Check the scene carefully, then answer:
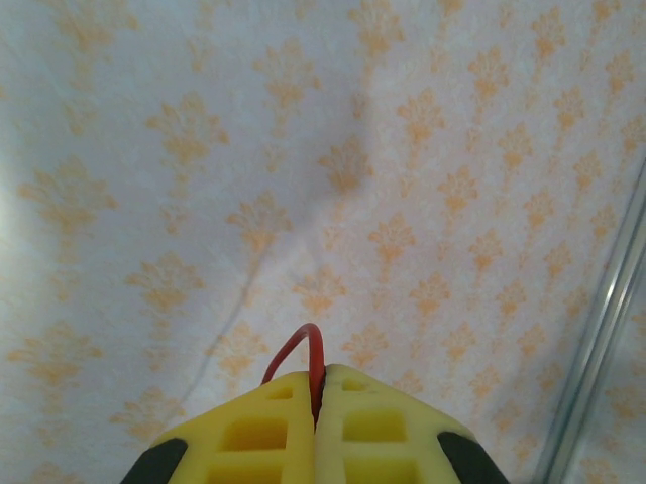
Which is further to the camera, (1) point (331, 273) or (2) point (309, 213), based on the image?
(1) point (331, 273)

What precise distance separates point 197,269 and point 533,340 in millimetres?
485

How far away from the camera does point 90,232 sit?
0.941 feet

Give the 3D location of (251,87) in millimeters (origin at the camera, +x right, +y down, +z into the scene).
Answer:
(-52, -122, 311)

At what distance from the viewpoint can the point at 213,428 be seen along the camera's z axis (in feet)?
0.219

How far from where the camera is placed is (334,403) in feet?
0.240

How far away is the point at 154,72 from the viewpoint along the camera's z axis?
27.9 cm

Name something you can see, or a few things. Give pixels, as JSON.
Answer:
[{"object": "red cable", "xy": [317, 356]}]

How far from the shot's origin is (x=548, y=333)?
575mm

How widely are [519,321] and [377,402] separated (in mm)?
540

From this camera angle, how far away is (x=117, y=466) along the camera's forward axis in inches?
13.44

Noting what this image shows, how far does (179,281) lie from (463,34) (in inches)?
13.87

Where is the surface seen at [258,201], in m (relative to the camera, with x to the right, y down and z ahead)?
(-0.050, -0.035, 0.337)

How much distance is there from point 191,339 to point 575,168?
1.654ft

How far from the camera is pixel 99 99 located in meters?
0.269

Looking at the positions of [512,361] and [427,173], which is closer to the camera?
[427,173]

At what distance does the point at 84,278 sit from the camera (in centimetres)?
29.3
